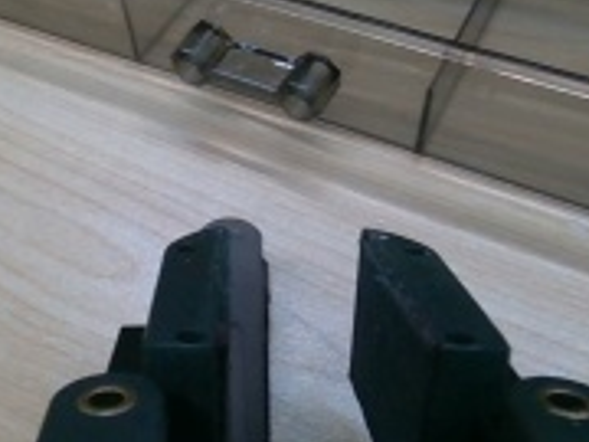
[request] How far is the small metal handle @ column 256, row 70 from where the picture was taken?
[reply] 15.1 cm, roughly.
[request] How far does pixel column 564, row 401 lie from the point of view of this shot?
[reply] I'd say 7.2 cm.
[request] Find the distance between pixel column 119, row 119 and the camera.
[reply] About 16.4 cm.
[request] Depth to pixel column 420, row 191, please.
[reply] Roughly 15.0 cm.
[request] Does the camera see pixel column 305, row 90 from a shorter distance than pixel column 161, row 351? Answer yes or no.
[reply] no
